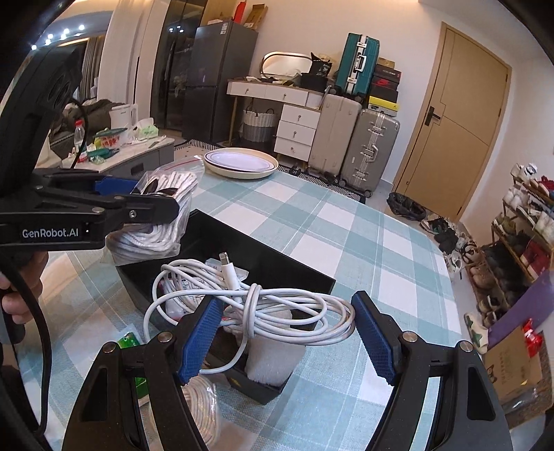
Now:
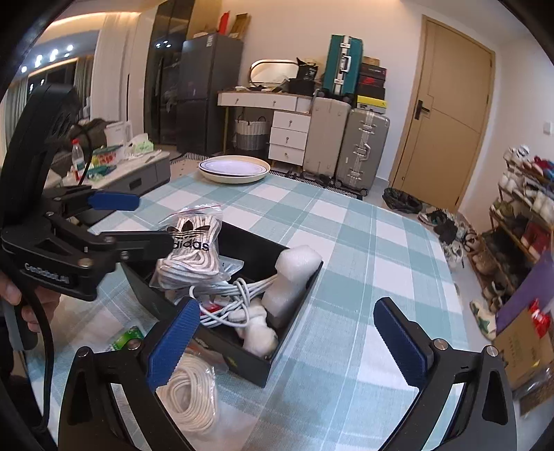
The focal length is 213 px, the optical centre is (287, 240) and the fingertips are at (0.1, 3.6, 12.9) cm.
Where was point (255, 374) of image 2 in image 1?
[257, 391]
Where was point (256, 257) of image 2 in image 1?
[260, 268]
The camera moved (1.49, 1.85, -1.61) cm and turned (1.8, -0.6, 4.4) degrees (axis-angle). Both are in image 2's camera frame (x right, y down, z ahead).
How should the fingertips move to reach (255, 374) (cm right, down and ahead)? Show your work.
Same point in image 1: (257, 391)
Lens distortion: too large to triangulate
Depth ≈ 14.3 cm
Right of the camera ≈ -2.6 cm
Down from the camera ≈ 10.5 cm
From the fingertips = (right, down, depth) − fingertips = (-2.6, 10.5, 14.3) − (0.1, 3.6, 12.9) = (-2.7, 6.9, 1.4) cm
Between the fingers? no
